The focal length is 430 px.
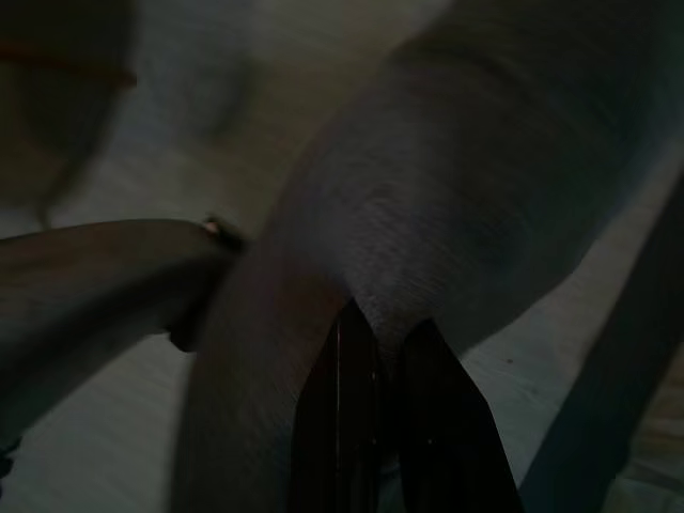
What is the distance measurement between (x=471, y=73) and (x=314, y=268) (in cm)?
6.4

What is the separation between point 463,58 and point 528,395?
1.919 feet

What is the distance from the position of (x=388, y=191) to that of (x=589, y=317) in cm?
59.4

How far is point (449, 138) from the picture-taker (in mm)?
98

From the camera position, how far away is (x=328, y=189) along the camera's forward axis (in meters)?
0.11

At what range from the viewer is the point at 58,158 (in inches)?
32.39

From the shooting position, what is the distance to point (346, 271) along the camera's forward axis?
9.0 cm

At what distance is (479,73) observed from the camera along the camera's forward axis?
0.11 meters

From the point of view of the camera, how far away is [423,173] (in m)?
0.09

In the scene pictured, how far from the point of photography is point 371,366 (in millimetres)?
77

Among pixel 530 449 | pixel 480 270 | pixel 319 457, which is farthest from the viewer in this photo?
pixel 530 449

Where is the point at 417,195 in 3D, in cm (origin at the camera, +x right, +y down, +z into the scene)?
(1.6, -1.2, 9.0)

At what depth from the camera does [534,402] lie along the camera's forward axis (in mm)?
590

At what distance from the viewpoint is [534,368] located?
0.59 m

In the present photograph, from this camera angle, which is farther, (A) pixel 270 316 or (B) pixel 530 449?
(B) pixel 530 449

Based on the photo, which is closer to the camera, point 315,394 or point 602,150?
point 315,394

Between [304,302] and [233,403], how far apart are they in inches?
1.31

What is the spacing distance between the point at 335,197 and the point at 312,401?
0.159ft

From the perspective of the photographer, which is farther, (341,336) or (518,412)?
(518,412)

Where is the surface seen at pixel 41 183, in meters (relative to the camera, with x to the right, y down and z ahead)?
(-0.575, -0.130, 0.828)

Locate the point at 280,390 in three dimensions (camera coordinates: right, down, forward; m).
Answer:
(-0.014, 0.031, 0.097)

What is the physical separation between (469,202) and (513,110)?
3.2 cm

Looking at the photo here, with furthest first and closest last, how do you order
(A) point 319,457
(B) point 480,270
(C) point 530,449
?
(C) point 530,449
(B) point 480,270
(A) point 319,457
